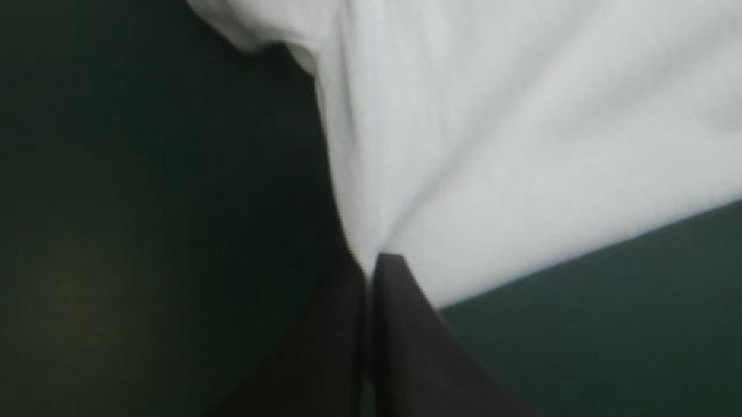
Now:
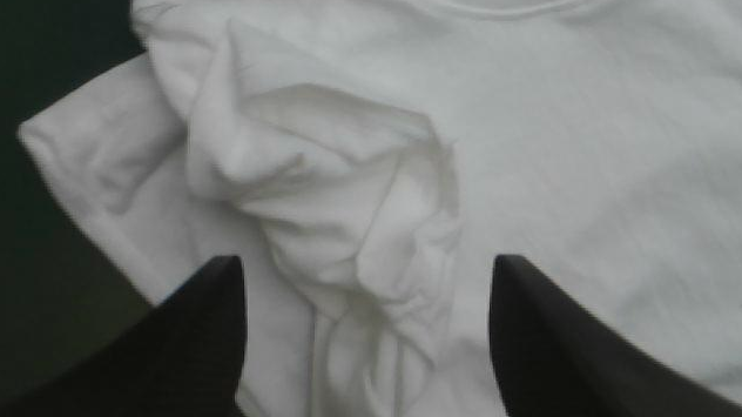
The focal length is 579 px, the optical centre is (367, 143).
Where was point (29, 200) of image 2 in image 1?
[157, 17]
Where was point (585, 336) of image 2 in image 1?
on the gripper
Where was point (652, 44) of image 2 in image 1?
out of view
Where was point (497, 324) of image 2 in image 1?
on the gripper
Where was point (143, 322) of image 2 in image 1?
on the gripper
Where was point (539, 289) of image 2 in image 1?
on the gripper
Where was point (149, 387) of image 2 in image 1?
on the gripper
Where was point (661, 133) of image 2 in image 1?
out of view
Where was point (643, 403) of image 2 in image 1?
on the gripper
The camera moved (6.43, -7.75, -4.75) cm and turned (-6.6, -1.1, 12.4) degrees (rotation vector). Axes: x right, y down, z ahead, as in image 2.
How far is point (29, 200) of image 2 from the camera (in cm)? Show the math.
Match in image 1: (157, 17)
Lens distortion: small
Corrected for the turn = (157, 17) rotated by (6.6, 1.1, -12.4) degrees = (134, -5)
Disparity in y = -5 - 200 = -205 px
Pixels from centre = -5 - 143 = -148 px
Depth = (focal length * move down - pixels from centre * move ahead) / disparity = (579 * (-7.75) - (-148) * (-4.75)) / (-205) = (-4487.25 - 703) / (-205) = -5190.25 / (-205) = 25.3 cm
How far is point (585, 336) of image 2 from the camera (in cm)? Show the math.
Match in image 1: it moves with the camera, so can't triangulate
Estimated depth: about 8.5 cm
